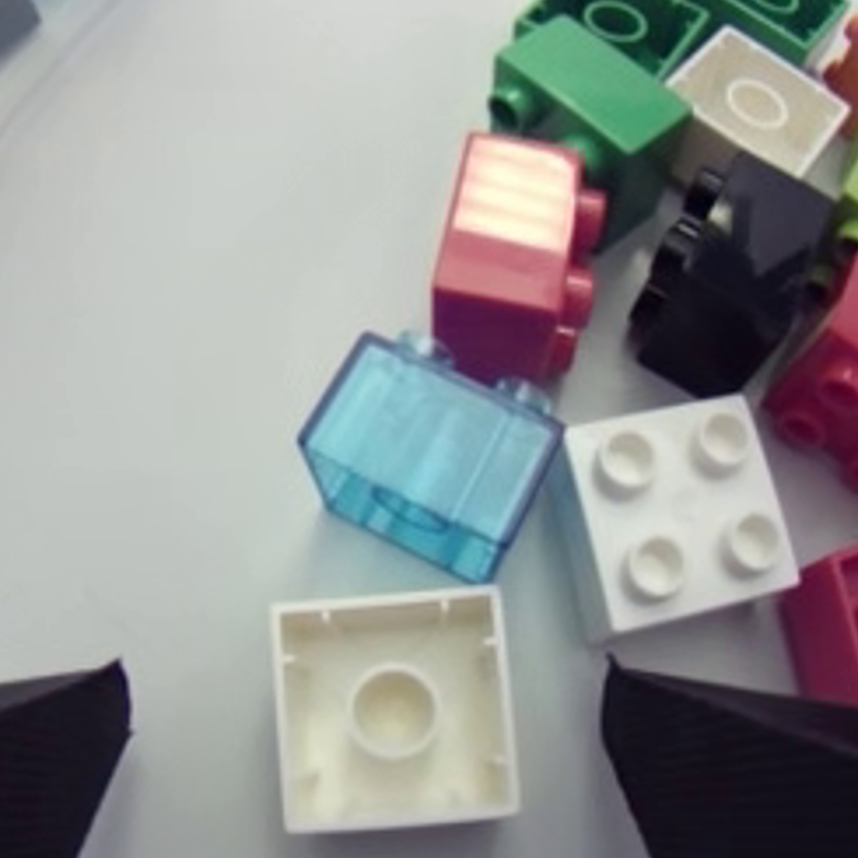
Straight-line distance, the white duplo brick near column 393, row 712 to the blue brick near column 432, row 453: 4 centimetres.
Edge to edge, the white duplo brick near column 393, row 712 spans 3 centimetres.
